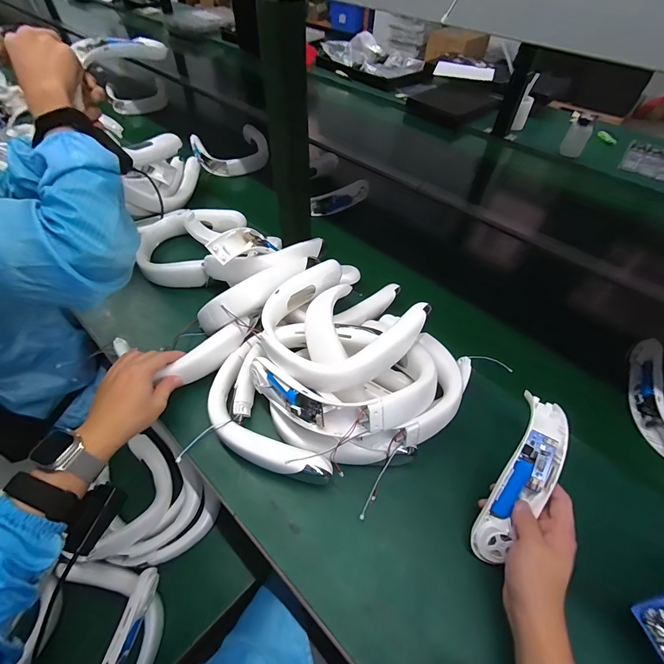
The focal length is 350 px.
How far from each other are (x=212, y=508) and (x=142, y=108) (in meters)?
1.295

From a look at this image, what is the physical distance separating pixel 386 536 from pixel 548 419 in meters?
0.241

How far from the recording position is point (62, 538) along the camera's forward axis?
349mm

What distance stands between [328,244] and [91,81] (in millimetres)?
580

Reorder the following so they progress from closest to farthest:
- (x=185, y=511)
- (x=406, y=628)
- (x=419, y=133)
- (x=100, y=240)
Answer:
(x=406, y=628) < (x=100, y=240) < (x=185, y=511) < (x=419, y=133)

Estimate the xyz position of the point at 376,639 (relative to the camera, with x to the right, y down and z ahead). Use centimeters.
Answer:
(4.7, 32.2, 36.3)

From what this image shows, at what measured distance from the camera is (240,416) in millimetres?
484

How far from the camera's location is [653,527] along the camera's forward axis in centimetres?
41.1

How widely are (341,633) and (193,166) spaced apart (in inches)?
37.08

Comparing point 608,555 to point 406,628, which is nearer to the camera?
point 406,628

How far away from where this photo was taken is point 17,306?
453 millimetres

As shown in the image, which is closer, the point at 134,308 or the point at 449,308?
the point at 134,308

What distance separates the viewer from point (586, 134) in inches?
41.11

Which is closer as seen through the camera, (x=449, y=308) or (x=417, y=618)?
(x=417, y=618)

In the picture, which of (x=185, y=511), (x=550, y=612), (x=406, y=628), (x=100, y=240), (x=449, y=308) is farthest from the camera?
(x=449, y=308)

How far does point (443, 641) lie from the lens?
1.171 feet

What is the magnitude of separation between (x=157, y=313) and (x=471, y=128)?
4.034ft

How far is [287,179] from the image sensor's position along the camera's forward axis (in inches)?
21.32

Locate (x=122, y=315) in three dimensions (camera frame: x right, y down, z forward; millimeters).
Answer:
(-371, -29, 614)

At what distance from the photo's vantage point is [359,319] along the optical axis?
1.866 ft

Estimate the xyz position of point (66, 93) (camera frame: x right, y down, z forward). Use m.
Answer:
(-0.349, -0.314, 0.456)

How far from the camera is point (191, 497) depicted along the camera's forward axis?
606 mm

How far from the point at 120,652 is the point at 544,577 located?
21.52 inches
